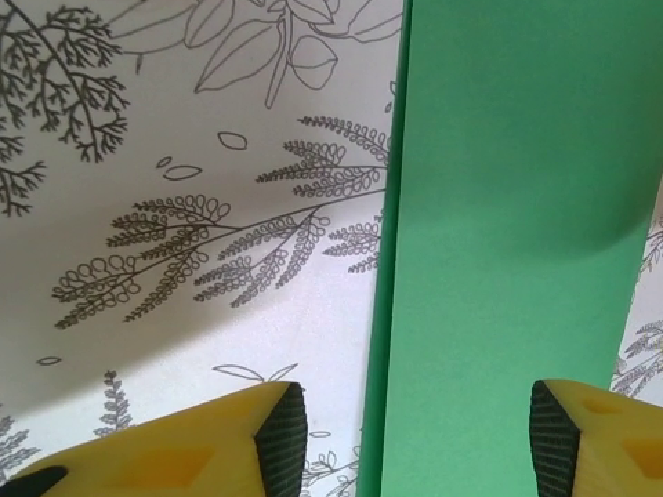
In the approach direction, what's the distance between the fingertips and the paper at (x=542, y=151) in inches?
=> 2.4 in
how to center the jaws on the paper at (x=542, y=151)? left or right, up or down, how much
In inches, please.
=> Right 1.3 in / up 1.0 in
